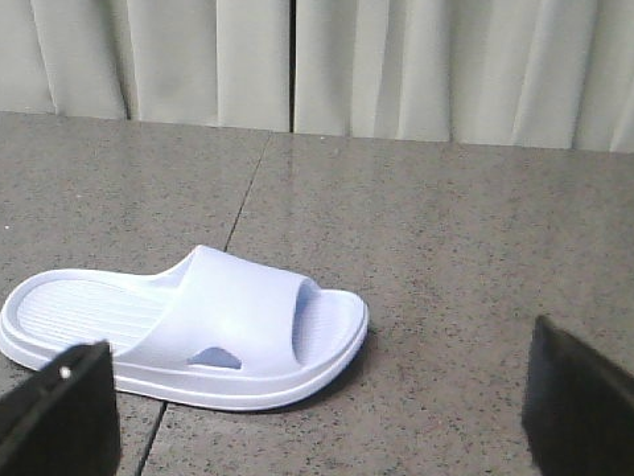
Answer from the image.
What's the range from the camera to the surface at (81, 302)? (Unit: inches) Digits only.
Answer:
17.2
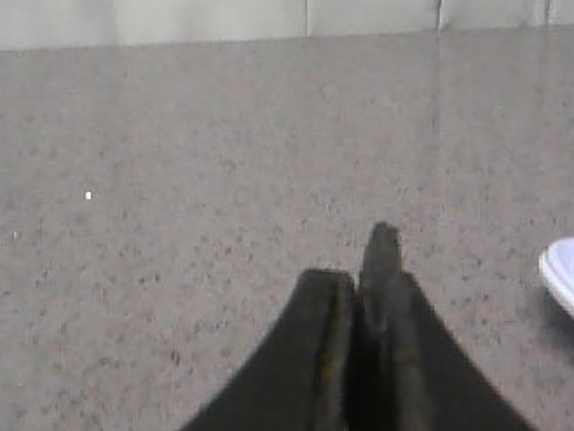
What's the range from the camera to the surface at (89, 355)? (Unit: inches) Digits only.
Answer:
14.5
